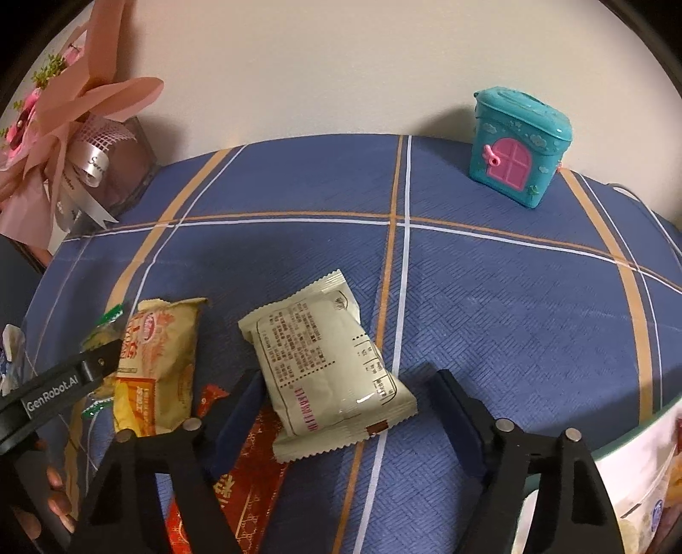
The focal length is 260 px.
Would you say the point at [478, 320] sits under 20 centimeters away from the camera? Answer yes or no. yes
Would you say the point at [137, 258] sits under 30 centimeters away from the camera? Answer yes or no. yes
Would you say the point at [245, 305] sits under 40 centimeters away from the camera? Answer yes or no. yes
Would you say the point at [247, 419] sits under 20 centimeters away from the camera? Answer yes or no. yes
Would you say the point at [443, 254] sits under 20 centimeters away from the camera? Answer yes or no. yes
